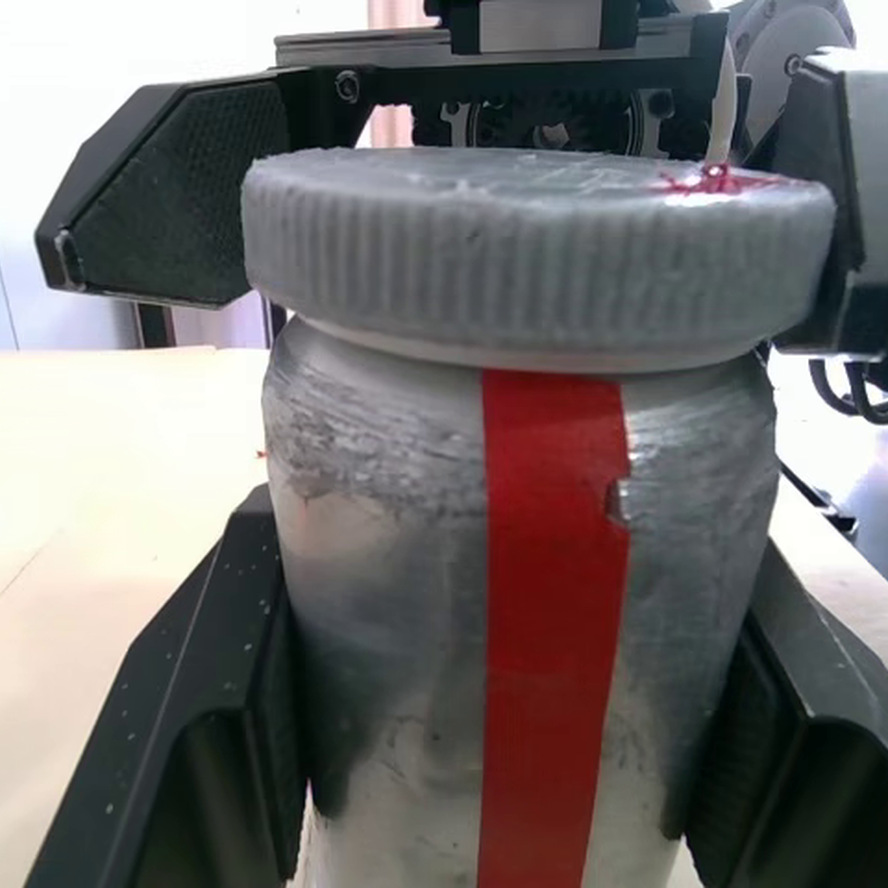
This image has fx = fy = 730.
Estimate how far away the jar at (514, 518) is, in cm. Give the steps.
Real size ≈ 4.1 cm
Edges: (278, 518), (768, 518)
Size in the image = 768 − 278 = 490 px
Distance = focal length × real size ÷ size in the image = 730 × 4.1 ÷ 490 = 6.1 cm
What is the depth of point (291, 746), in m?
0.067
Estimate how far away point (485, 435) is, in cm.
5.4
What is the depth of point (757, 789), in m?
0.060
